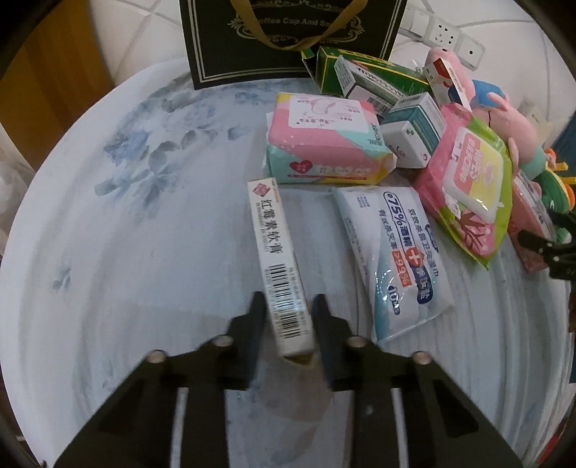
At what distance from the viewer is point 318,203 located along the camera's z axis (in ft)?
0.511

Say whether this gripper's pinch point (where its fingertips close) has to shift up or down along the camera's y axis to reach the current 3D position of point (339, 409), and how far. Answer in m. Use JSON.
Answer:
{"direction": "down", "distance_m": 0.063}

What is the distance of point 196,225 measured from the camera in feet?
0.473

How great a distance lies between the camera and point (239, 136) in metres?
0.183

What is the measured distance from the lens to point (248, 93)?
218 millimetres

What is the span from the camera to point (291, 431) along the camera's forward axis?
3.75 inches

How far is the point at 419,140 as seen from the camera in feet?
0.423

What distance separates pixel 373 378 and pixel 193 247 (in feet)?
0.416

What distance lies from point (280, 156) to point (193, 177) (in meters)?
0.076

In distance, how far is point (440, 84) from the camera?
170 mm

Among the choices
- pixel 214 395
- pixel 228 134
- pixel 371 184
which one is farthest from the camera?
pixel 228 134

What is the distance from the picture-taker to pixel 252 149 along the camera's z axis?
176 millimetres

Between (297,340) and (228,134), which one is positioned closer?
(297,340)

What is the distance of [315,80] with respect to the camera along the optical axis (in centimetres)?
21.4

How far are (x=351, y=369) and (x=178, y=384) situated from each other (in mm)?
63

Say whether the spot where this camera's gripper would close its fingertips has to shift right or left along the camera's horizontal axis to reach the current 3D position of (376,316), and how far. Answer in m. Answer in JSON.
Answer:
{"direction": "right", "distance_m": 0.050}

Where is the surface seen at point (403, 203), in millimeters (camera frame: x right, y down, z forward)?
(81, -28, 138)

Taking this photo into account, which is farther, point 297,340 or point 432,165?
point 432,165

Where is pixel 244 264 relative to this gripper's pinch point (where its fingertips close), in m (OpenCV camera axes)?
(-0.026, -0.022, 0.005)

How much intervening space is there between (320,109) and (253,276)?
12.3 centimetres

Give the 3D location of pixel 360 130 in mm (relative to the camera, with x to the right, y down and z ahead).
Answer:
(49, -76, 128)

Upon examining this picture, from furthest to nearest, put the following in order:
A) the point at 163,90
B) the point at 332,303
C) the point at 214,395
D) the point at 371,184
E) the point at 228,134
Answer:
the point at 163,90
the point at 228,134
the point at 371,184
the point at 332,303
the point at 214,395

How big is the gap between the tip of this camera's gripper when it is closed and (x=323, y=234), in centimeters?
5.0

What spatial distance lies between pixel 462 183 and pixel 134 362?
0.917ft

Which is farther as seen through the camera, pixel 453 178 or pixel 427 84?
pixel 427 84

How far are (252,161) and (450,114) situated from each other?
207 millimetres

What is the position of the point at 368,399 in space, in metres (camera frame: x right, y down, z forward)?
(0.024, 0.046, 0.050)
